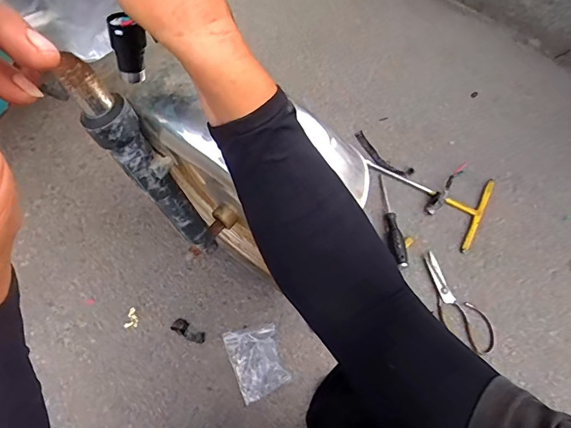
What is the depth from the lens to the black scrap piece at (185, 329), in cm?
79.3
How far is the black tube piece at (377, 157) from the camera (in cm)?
94.6
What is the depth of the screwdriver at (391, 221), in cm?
86.9
